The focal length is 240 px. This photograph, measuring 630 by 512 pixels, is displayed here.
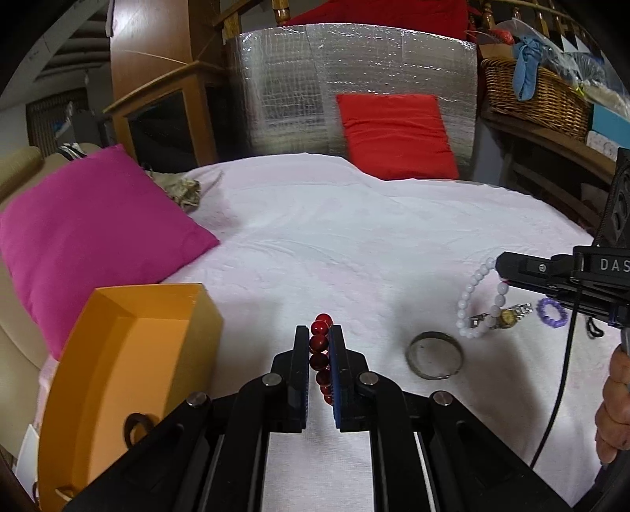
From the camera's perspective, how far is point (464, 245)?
1.080 ft

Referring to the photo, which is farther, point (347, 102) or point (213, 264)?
point (347, 102)

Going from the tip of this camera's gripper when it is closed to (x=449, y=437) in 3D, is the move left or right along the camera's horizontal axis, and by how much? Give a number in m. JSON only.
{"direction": "right", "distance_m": 0.037}

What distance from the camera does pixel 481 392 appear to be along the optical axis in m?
0.167

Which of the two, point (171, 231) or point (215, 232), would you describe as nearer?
point (171, 231)

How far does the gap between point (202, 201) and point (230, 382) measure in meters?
0.430

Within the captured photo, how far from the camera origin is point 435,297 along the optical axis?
0.265 meters

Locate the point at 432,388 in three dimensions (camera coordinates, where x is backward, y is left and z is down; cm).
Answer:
(-18.3, -10.8, 10.7)

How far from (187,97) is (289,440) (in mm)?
890

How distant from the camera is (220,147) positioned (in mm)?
748

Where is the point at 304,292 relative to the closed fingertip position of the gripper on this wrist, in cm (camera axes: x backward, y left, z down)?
(-16.4, 1.2, -0.9)

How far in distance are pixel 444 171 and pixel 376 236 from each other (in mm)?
537

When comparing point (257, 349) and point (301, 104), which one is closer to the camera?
point (257, 349)

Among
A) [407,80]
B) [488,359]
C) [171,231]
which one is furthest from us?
[407,80]

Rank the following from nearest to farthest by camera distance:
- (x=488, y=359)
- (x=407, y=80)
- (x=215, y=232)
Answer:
(x=488, y=359)
(x=215, y=232)
(x=407, y=80)

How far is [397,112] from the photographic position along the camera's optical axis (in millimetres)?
696

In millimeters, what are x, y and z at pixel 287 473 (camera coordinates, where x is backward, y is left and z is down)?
(-139, 21, 156)

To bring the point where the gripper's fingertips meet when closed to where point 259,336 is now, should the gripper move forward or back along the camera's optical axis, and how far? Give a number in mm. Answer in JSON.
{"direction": "forward", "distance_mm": 118}

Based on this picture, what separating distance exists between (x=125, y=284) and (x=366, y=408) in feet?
1.189

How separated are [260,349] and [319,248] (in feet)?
0.611

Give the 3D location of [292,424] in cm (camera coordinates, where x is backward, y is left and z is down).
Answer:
(-6.6, 0.7, 4.9)

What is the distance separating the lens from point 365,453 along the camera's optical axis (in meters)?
0.147

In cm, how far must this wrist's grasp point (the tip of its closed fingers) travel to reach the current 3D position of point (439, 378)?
14.7

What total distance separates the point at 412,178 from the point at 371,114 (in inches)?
11.20

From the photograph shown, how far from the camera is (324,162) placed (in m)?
0.552

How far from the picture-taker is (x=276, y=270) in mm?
334

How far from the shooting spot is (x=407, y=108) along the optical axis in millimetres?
692
